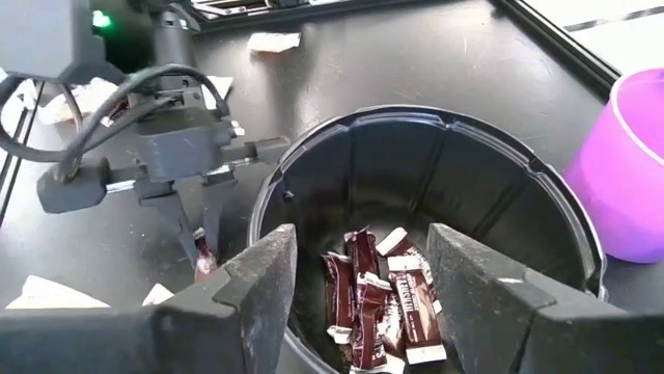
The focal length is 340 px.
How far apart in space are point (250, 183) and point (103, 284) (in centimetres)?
15.8

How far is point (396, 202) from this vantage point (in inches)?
11.57

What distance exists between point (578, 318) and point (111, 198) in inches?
15.51

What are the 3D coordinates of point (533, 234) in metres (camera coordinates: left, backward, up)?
(-0.126, -0.208, -0.030)

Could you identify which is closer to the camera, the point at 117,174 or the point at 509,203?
the point at 509,203

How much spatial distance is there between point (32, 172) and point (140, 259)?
181mm

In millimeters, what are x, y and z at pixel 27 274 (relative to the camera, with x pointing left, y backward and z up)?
(269, -297, -80)

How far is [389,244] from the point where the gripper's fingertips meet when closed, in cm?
19.8

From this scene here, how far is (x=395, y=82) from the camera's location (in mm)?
452

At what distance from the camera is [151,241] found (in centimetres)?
31.6

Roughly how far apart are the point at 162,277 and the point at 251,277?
269mm

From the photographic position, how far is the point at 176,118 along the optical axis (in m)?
0.224

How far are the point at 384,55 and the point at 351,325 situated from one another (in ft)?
1.241

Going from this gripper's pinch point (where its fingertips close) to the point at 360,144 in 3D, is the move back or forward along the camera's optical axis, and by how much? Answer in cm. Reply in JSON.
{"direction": "forward", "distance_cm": 12.9}

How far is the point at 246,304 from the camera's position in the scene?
0.061 metres

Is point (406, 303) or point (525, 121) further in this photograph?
point (525, 121)

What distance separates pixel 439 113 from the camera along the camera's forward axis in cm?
22.7

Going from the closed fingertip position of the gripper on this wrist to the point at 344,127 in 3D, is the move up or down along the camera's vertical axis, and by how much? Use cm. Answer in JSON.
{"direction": "up", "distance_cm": 5.7}

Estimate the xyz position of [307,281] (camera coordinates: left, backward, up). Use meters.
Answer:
(0.019, -0.285, -0.081)

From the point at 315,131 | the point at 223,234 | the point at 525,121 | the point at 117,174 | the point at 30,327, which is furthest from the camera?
the point at 525,121

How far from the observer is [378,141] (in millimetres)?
241

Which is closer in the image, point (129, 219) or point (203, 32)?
point (129, 219)

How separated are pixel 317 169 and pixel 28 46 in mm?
170

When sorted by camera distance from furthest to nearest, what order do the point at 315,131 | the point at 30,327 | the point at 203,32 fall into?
1. the point at 203,32
2. the point at 315,131
3. the point at 30,327

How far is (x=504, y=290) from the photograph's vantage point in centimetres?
6.7

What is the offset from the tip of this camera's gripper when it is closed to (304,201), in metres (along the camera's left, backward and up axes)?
(0.029, -0.129, 0.007)

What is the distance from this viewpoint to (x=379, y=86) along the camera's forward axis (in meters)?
0.446
